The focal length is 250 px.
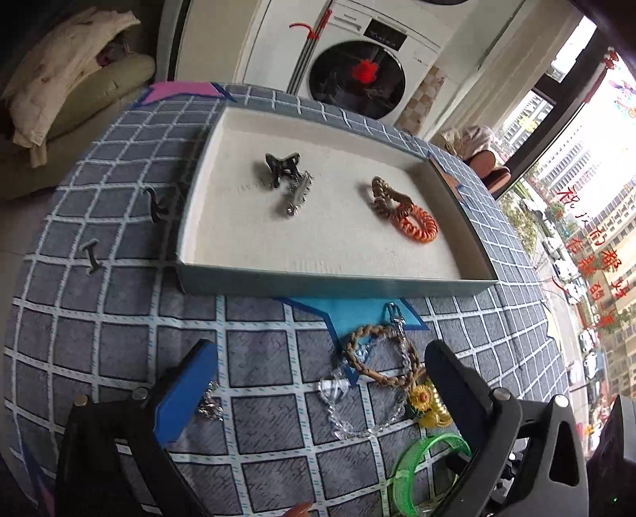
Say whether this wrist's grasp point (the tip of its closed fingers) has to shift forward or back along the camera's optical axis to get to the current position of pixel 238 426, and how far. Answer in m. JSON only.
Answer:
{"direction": "back", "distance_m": 0.020}

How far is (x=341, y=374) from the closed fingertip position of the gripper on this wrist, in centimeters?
3.9

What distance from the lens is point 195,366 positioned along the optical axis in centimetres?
8.5

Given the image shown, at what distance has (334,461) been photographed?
4.57 inches

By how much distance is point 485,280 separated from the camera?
0.677ft

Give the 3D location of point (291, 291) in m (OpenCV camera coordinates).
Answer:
(-0.018, 0.012, 0.152)

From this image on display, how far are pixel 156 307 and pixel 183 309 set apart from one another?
0.018 meters

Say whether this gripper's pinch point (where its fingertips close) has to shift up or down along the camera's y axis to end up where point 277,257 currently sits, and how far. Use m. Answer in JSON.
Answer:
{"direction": "up", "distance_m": 0.045}

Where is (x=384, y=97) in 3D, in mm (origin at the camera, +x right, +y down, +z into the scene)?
(339, -936, 1040)

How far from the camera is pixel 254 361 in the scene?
134 mm

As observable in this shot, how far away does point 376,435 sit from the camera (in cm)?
13.3

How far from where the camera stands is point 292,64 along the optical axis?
890mm

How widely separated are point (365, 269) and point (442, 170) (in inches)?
14.47

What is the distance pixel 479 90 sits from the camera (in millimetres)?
819

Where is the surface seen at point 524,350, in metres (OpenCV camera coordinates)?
(0.287, 0.111, 0.243)

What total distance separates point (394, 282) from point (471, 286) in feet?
0.352

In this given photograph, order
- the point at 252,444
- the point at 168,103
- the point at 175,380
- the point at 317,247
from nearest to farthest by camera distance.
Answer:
the point at 175,380, the point at 252,444, the point at 317,247, the point at 168,103

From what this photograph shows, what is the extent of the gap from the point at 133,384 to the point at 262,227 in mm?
144

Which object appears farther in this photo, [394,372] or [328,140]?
[328,140]

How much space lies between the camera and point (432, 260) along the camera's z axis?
24.3cm

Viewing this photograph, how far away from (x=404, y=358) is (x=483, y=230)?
1.049 feet

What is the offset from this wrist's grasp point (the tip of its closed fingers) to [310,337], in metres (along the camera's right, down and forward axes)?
(-0.006, 0.008, 0.024)

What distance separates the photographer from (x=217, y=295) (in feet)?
0.471

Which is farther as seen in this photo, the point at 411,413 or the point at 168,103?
the point at 168,103

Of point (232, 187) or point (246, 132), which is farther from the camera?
point (246, 132)

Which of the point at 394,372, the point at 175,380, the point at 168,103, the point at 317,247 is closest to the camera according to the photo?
the point at 175,380

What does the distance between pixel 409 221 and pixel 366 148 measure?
13.0cm
